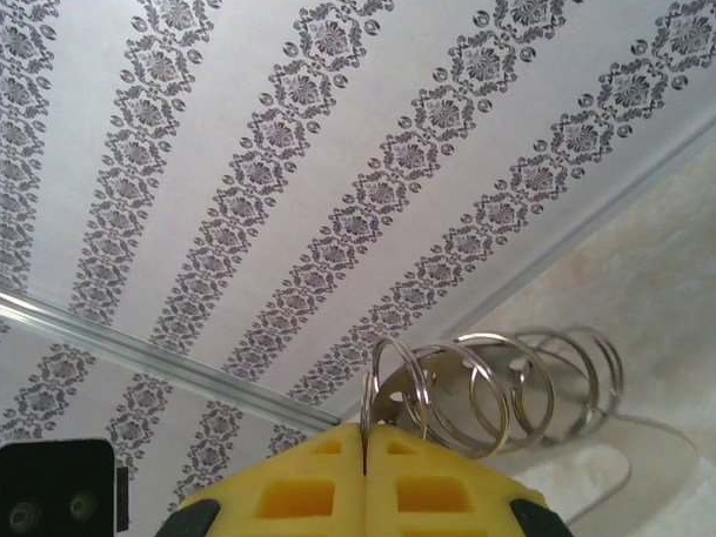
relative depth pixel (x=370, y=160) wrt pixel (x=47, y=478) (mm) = 379
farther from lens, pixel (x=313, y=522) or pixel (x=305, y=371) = pixel (x=305, y=371)
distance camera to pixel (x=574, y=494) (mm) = 382
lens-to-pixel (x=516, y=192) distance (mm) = 528
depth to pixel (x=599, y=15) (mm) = 400
